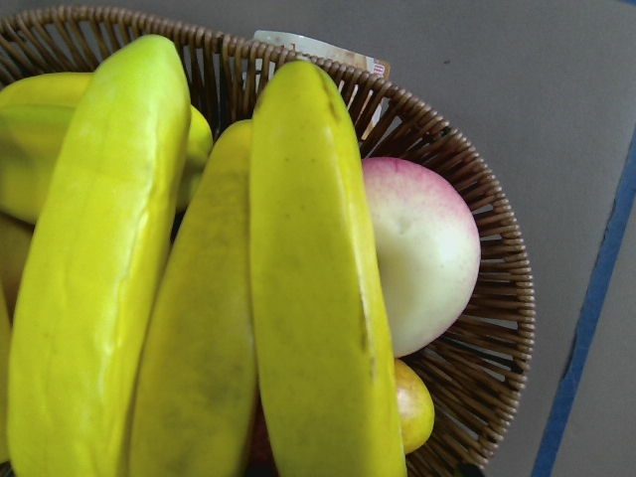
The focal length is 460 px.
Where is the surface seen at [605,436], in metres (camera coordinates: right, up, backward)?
(0.155, -0.108, -0.247)

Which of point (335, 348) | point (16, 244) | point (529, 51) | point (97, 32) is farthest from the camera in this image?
point (529, 51)

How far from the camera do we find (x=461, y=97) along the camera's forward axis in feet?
0.798

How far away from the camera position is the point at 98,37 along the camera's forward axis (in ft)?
0.674

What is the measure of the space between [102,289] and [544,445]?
9.37 inches

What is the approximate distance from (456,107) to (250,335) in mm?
171

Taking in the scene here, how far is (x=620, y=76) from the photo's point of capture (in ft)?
0.793

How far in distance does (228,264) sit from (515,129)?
17.8 cm

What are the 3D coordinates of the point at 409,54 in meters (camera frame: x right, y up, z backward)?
(0.048, 0.097, -0.243)

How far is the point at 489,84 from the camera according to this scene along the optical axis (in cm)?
24.3

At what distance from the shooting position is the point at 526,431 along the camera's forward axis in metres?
0.248

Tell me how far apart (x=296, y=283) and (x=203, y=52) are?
129 millimetres

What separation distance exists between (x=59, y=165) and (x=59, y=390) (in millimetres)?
66

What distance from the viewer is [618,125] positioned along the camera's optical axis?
0.242 m

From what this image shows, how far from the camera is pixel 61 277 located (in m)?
0.132

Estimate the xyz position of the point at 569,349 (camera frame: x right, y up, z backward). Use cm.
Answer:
(13.5, -6.0, -24.6)

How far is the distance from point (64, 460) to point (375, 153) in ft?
0.564

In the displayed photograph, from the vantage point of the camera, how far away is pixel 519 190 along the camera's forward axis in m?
0.244

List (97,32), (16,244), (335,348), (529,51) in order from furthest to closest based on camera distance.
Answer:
(529,51) > (97,32) > (16,244) > (335,348)

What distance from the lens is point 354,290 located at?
5.03 inches

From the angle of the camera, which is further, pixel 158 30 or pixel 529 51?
pixel 529 51

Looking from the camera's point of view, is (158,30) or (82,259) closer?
(82,259)
